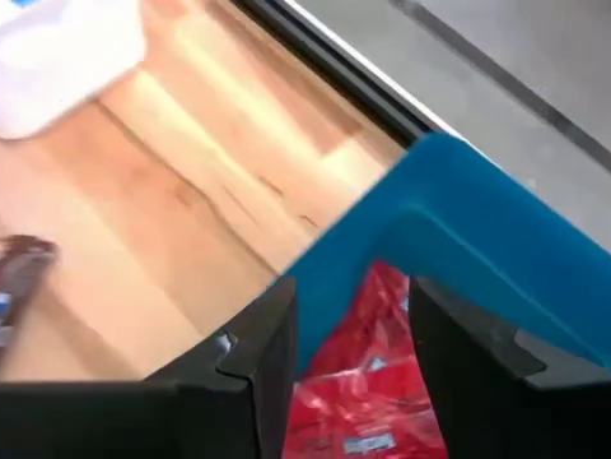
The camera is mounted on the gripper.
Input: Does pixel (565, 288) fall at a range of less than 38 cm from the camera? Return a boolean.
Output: true
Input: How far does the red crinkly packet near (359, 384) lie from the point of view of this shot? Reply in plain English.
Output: The red crinkly packet near (359, 384) lies at roughly 21.6 cm from the camera.
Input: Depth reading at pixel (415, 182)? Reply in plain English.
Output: The distance from the camera to pixel (415, 182) comes out to 25.4 cm.
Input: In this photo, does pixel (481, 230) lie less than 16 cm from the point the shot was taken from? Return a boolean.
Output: false
